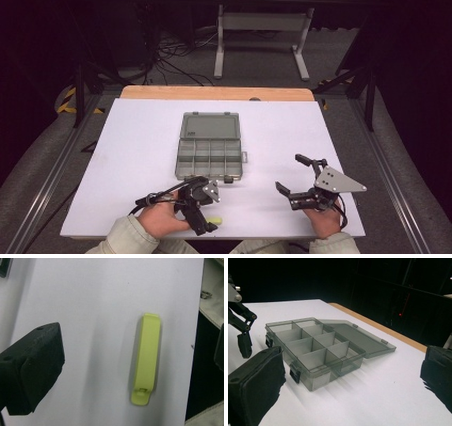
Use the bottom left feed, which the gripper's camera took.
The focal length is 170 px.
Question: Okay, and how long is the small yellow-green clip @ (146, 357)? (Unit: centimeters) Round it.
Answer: 7 centimetres.

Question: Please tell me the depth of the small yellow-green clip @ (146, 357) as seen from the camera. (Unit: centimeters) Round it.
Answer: 12 centimetres.

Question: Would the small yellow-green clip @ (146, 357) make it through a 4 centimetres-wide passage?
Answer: Yes.

